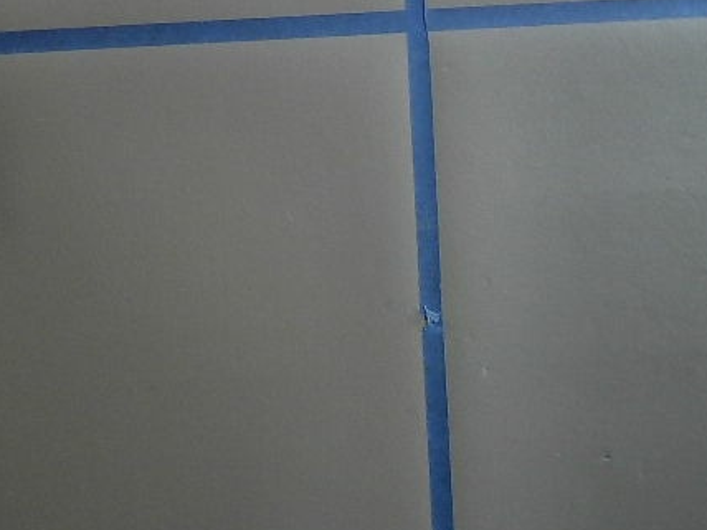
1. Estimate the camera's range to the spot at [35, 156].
337 millimetres
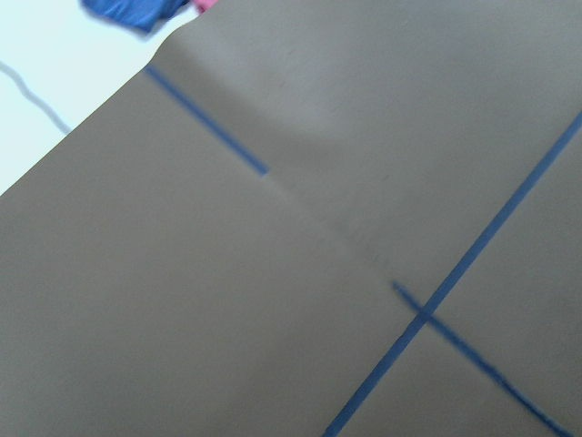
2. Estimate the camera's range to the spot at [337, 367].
372 millimetres
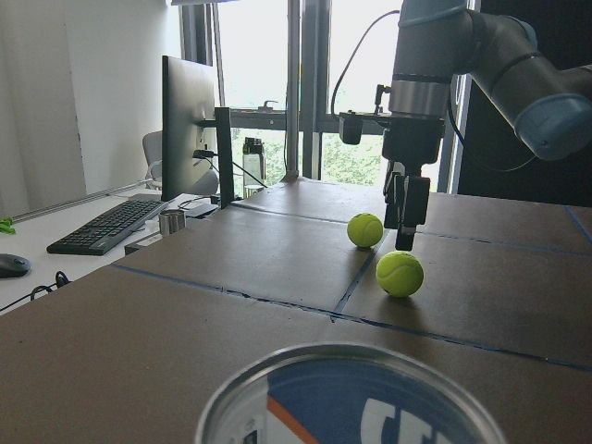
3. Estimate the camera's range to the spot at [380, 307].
602 millimetres
